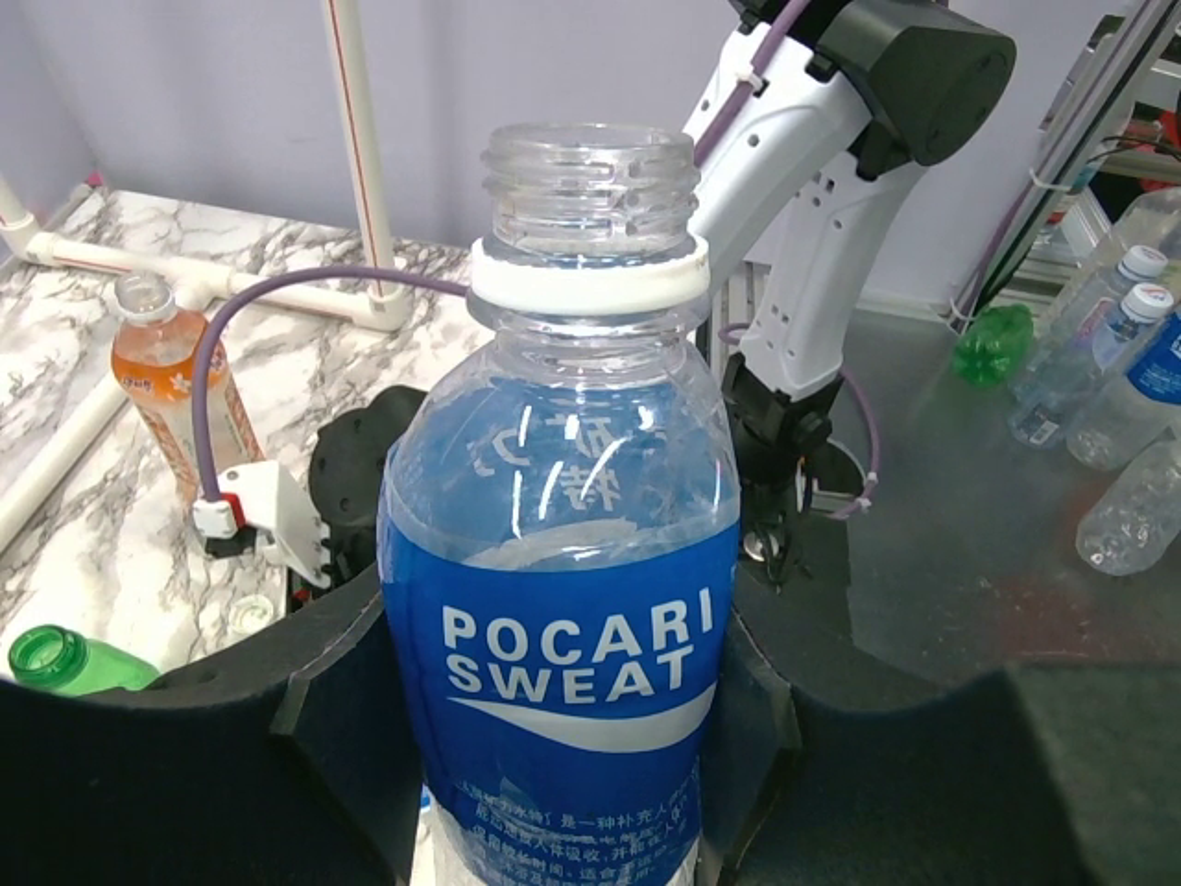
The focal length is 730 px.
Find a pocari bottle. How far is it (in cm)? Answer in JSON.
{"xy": [560, 525], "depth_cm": 8.5}
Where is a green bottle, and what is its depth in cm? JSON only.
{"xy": [990, 351], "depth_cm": 75.7}
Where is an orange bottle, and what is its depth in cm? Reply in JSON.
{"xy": [154, 355], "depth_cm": 44.8}
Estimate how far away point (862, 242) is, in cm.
44.5
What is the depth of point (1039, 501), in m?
0.69
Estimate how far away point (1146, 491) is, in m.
0.64
